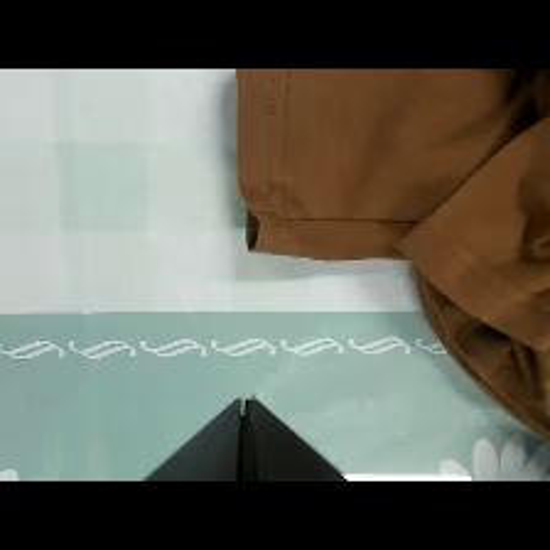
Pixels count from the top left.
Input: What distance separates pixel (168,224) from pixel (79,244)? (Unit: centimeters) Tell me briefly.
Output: About 4 centimeters apart.
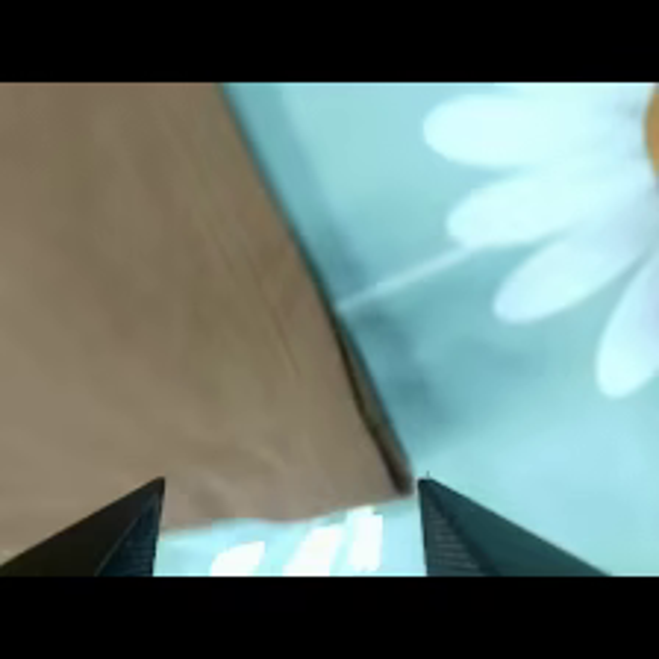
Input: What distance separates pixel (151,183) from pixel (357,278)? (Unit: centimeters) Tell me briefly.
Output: About 7 centimeters apart.
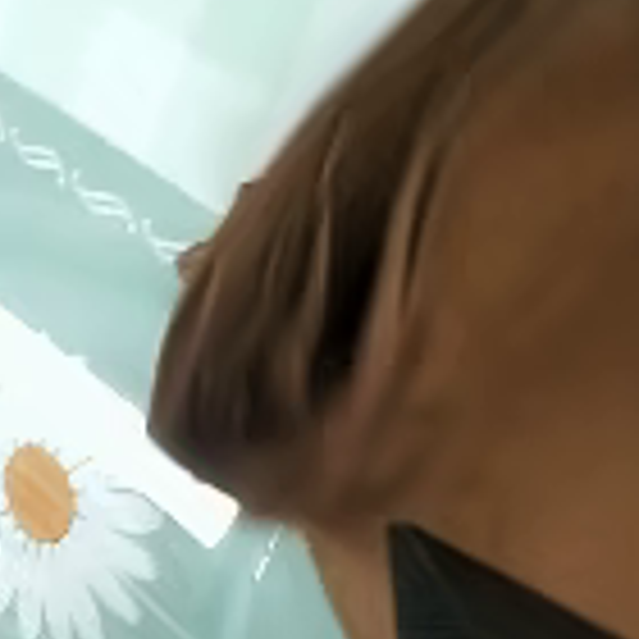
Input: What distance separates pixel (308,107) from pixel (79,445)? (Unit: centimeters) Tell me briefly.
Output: About 16 centimeters apart.
